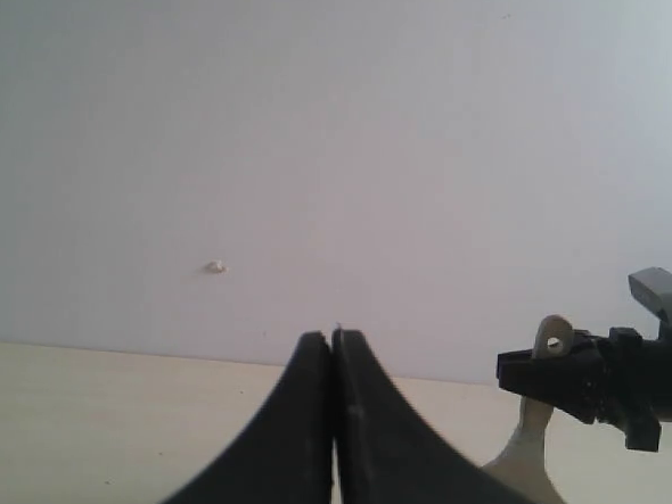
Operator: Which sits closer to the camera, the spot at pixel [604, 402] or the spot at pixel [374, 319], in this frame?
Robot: The spot at pixel [604, 402] sits closer.
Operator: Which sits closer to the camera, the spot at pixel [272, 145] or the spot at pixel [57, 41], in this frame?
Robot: The spot at pixel [57, 41] sits closer.
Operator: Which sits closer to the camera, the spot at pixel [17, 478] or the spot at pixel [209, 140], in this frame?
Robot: The spot at pixel [17, 478] sits closer.
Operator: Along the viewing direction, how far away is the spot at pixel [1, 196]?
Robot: It's about 584 millimeters away.
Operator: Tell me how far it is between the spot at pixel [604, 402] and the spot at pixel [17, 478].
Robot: It comes to 439 millimeters.
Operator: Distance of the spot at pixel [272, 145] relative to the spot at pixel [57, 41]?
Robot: They're about 247 millimeters apart.
